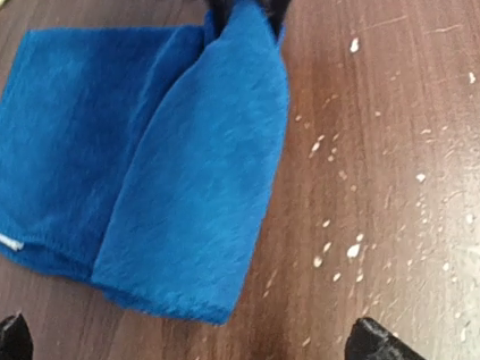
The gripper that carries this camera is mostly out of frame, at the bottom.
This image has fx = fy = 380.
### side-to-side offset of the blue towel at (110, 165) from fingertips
Something like 4 cm left.

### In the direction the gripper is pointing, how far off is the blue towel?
Around 10 cm forward.

